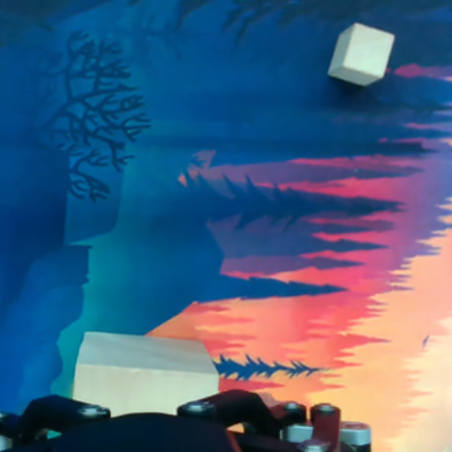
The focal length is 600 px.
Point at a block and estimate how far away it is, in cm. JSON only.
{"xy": [140, 374], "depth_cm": 24.3}
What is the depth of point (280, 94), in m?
0.293
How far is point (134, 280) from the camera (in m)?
0.298
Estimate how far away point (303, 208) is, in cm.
29.8
